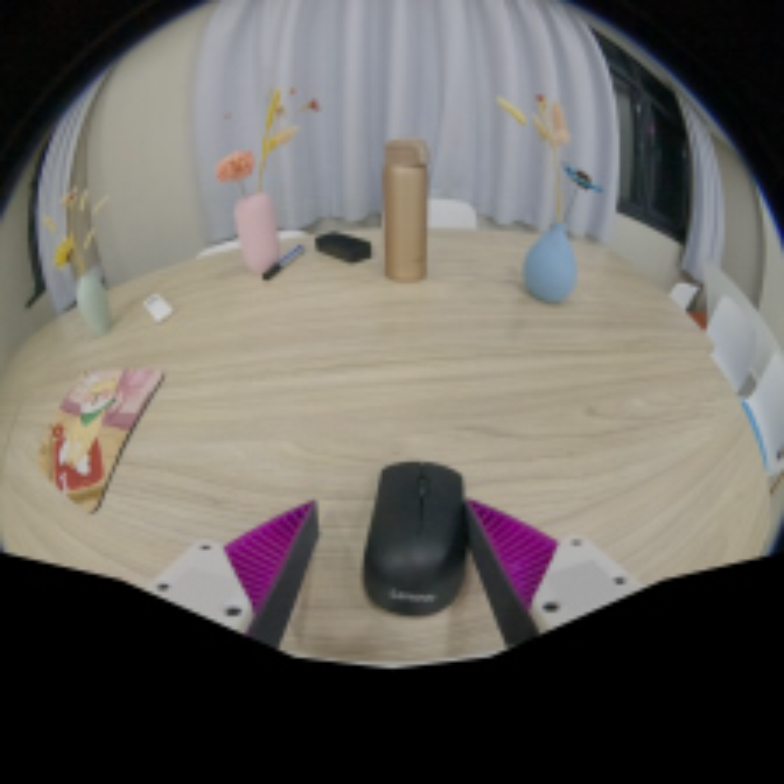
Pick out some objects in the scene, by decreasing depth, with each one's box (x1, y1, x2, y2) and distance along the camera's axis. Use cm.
1. white chair: [427, 200, 480, 231], 97.6 cm
2. black case: [315, 231, 371, 262], 48.8 cm
3. pink vase: [234, 192, 280, 273], 42.5 cm
4. small white box: [144, 294, 172, 322], 40.4 cm
5. blue vase: [522, 224, 578, 304], 36.4 cm
6. artificial flower: [214, 150, 256, 182], 32.1 cm
7. artificial flower: [564, 164, 602, 192], 26.3 cm
8. black computer mouse: [364, 462, 469, 616], 14.0 cm

